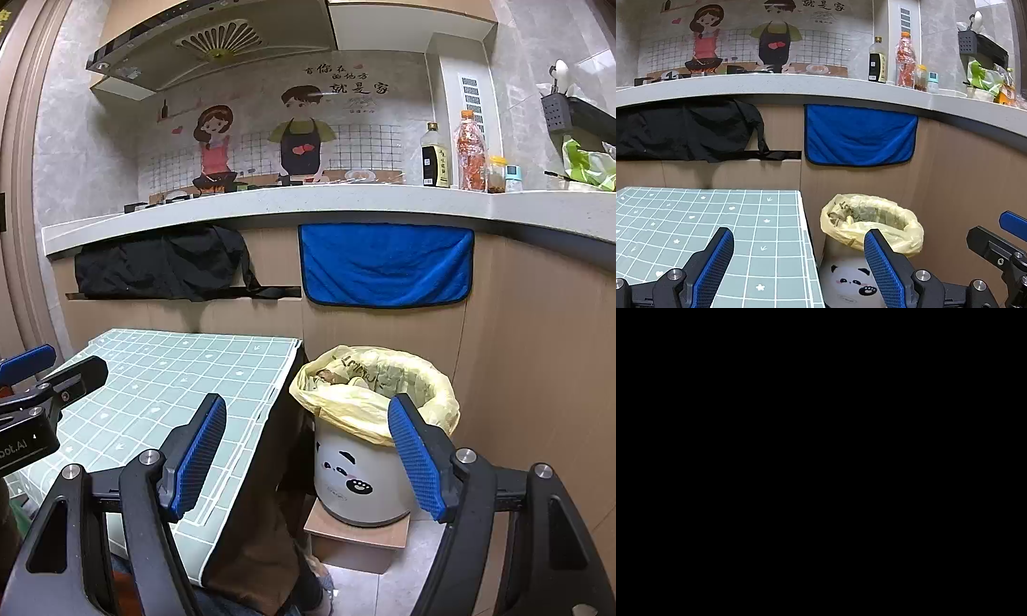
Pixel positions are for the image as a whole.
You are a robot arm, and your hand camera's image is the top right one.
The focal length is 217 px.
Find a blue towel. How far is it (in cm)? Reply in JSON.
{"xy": [861, 136], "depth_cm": 60.5}
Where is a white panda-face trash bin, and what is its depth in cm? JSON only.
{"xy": [850, 287], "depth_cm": 46.5}
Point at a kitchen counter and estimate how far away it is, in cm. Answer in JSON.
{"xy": [762, 86], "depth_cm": 52.2}
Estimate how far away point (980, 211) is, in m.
0.391
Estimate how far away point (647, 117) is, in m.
0.525
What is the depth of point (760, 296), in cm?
30.0
